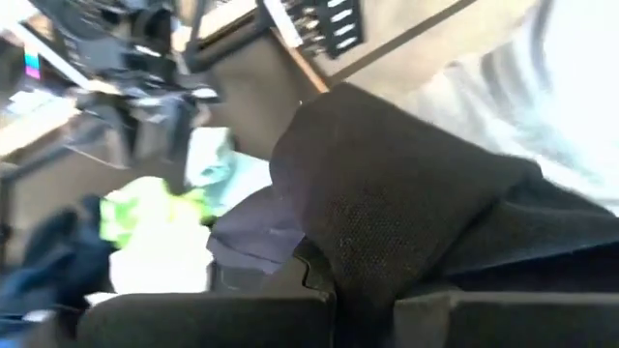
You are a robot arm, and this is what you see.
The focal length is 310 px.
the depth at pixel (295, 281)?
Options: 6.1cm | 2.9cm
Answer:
6.1cm
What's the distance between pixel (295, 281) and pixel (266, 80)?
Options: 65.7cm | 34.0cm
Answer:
65.7cm
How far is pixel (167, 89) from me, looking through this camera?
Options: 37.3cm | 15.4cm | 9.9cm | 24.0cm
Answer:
37.3cm
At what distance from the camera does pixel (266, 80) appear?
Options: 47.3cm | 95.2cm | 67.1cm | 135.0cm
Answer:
67.1cm
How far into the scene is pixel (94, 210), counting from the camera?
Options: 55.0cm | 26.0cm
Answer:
55.0cm
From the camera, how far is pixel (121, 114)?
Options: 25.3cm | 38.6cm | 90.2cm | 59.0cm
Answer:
38.6cm
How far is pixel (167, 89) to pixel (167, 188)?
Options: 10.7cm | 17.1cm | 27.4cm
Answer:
27.4cm
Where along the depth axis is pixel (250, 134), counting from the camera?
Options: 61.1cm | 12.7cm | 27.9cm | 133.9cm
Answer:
61.1cm
